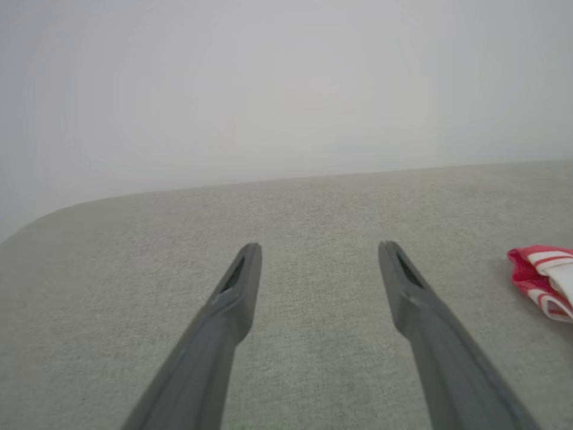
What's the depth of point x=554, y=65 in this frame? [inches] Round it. Around 19 inches.
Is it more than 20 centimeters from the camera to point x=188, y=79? Yes.
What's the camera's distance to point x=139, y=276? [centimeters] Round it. Around 27 centimeters.
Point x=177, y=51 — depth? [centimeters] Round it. Around 46 centimeters.
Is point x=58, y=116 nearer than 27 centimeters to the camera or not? No.
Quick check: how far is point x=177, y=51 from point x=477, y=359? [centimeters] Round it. Around 54 centimeters.
